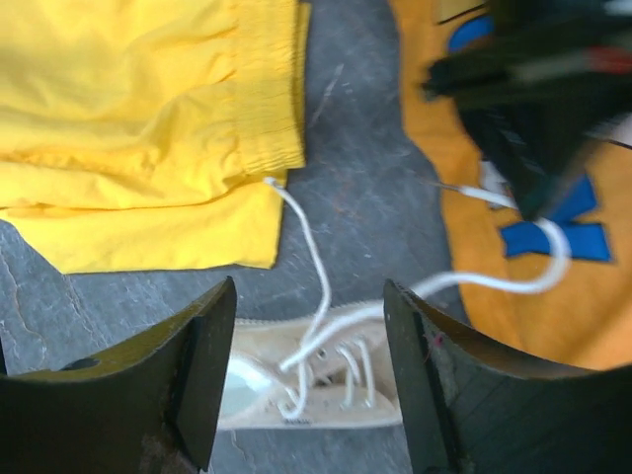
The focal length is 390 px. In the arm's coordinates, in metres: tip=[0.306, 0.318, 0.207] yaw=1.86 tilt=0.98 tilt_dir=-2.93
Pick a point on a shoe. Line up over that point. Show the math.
Shoe: at (352, 390)
Going straight down, the gripper lands at: (285, 286)
Error right in the image ≈ 0.045 m
Error up in the image ≈ -0.074 m
Image right, in the arm's axes = (cos(yaw), sin(yaw)) = (cos(1.86), sin(1.86)) = (-0.285, 0.958)
Image up, in the arm's axes = (-sin(yaw), cos(yaw)) = (-0.958, -0.285)
Move = error right × image right + error up × image up = 0.045 × (-0.285, 0.958) + (-0.074) × (-0.958, -0.285) = (0.058, 0.064) m
Goal = tip + move = (0.306, 0.318) + (0.058, 0.064) = (0.364, 0.382) m
Length of the move = √(0.058² + 0.064²) = 0.086 m
Lined up already (within 0.02 m)? 0.086 ≥ 0.02, so no
